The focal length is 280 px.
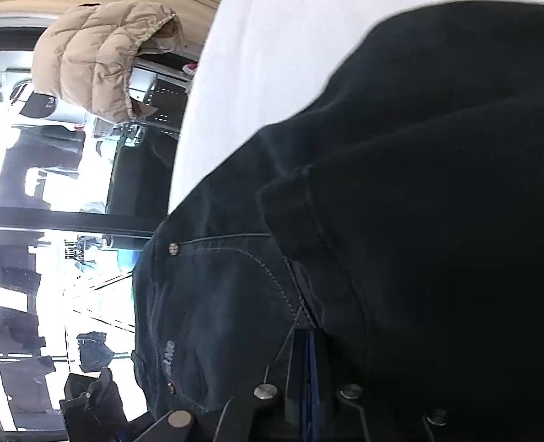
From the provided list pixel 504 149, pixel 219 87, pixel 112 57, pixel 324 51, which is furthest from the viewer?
pixel 112 57

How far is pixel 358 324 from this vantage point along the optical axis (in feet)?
0.342

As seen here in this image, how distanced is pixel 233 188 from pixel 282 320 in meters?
0.093

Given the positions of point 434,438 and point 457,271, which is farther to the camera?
point 457,271

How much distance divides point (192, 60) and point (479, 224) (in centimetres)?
150.0

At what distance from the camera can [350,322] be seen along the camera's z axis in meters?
0.106

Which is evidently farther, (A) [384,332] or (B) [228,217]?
(B) [228,217]

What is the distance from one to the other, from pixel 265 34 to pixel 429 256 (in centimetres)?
26.4

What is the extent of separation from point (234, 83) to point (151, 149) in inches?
48.26

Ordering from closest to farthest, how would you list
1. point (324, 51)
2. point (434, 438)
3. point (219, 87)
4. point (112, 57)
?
1. point (434, 438)
2. point (324, 51)
3. point (219, 87)
4. point (112, 57)

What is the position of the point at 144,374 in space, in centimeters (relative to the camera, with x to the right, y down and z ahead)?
(-15.9, 17.4, 27.7)

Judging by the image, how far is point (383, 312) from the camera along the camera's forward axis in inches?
3.87

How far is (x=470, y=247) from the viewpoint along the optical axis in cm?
7.7

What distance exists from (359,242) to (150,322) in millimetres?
243

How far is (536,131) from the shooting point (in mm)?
62

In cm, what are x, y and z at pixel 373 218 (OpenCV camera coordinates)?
(3.8, -0.2, 10.2)

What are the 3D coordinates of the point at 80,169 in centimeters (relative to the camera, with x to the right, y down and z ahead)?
(-173.1, -52.0, 210.7)

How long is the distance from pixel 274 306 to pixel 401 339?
7.1 cm

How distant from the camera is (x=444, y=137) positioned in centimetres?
8.7

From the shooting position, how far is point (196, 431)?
59 mm

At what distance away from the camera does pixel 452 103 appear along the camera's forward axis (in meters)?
0.093

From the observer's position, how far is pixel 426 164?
0.298 ft

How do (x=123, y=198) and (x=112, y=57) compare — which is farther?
(x=123, y=198)
